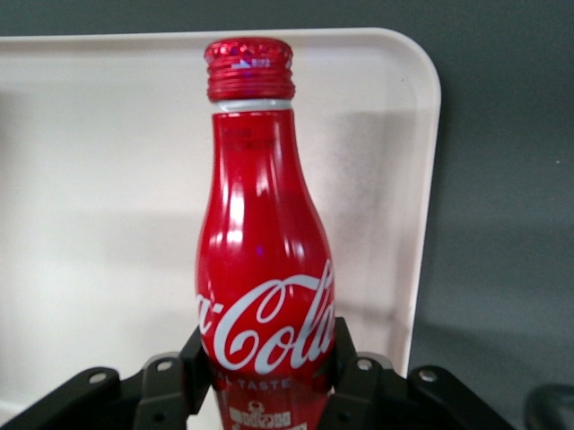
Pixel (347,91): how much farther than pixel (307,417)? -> Pixel (347,91) is farther by 6.0 cm.
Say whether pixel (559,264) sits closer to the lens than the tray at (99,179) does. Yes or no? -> yes
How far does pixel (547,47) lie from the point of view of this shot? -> Pixel (547,47) sits about 16.1 cm away.
